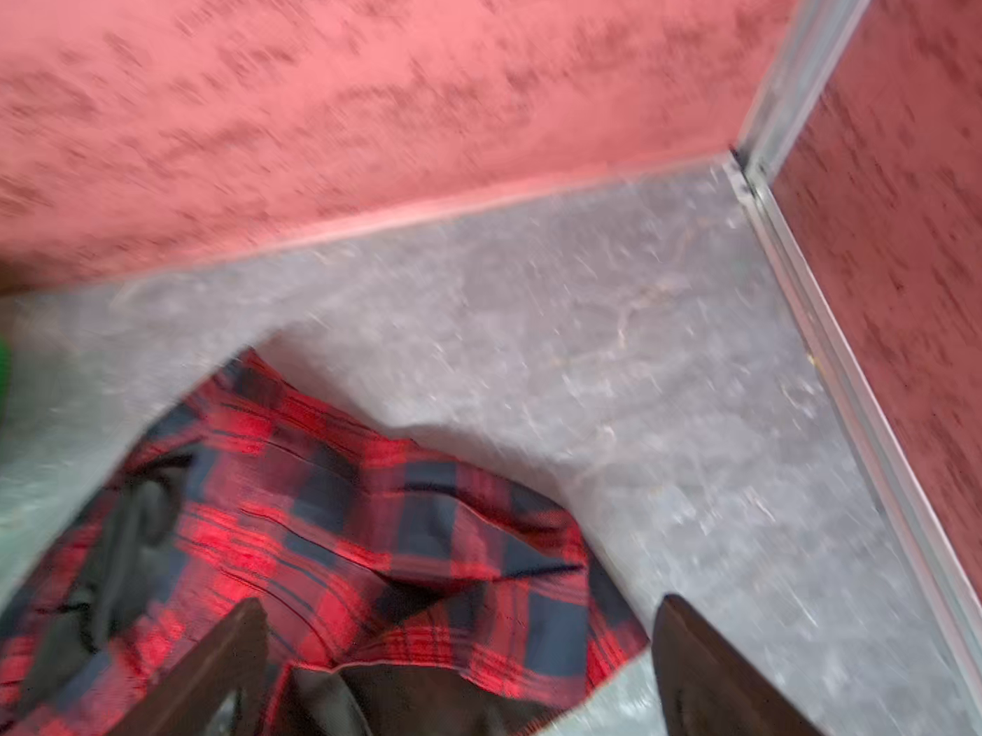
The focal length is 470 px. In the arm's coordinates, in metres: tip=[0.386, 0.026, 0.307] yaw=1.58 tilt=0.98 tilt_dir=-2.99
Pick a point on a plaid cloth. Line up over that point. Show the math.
Plaid cloth: pixel (402, 558)
Going straight down, the gripper lands at: (524, 627)
Offset right in the image ≈ -0.084 m
Offset up in the image ≈ 0.042 m
Image right, in the arm's axes = (cos(yaw), sin(yaw)) = (cos(1.58), sin(1.58)) = (-0.009, 1.000)
Image up, in the arm's axes = (-sin(yaw), cos(yaw)) = (-1.000, -0.009)
Move = offset right * image right + offset up * image up = -0.084 * (-0.009, 1.000) + 0.042 * (-1.000, -0.009) = (-0.041, -0.084) m
Goal = tip + move = (0.386, 0.026) + (-0.041, -0.084) = (0.345, -0.058) m
Distance to move = sqrt((-0.041)^2 + (-0.084)^2) = 0.093 m
Lined up already (within 0.02 m)? 0.093 >= 0.02, so no
